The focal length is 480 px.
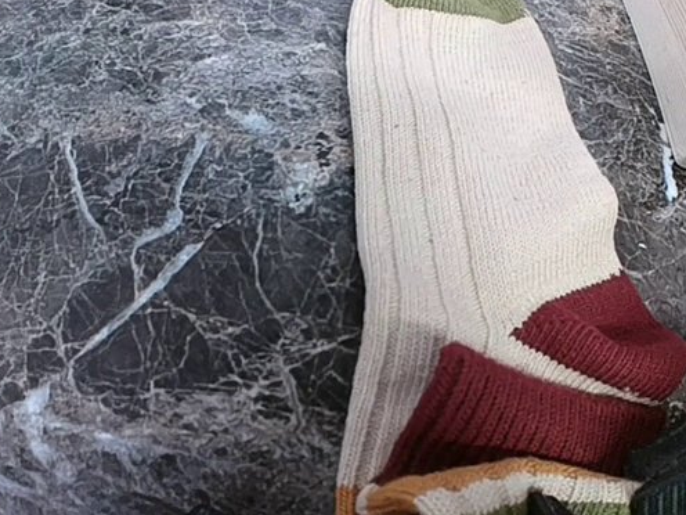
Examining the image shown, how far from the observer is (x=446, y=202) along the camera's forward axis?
123 mm

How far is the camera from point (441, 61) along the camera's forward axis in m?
0.140

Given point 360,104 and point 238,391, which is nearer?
point 238,391

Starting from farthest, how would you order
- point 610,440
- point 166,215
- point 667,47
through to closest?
point 667,47, point 166,215, point 610,440

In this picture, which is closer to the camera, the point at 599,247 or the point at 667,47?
the point at 599,247

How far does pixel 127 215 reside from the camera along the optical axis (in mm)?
120

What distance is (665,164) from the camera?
0.150 meters

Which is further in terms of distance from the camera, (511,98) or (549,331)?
(511,98)

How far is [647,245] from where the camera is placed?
0.136 meters

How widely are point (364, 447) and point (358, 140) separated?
8.0cm

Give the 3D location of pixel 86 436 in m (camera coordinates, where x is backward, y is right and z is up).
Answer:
(-0.099, -0.063, -0.043)

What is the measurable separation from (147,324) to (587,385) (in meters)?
0.112

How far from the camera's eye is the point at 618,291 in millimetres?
121

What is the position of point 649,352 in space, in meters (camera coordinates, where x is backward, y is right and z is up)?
(-0.105, 0.080, -0.024)

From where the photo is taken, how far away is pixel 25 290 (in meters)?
0.109

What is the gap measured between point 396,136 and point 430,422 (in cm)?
7.7

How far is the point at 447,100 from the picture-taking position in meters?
0.134

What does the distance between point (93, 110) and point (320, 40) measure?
3.03 inches

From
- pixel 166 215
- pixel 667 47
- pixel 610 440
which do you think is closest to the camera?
pixel 610 440

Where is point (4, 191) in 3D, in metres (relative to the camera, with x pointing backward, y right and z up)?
(-0.118, -0.103, 0.021)

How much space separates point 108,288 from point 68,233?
0.071 ft

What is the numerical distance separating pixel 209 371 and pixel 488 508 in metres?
0.070

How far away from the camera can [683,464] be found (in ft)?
0.267
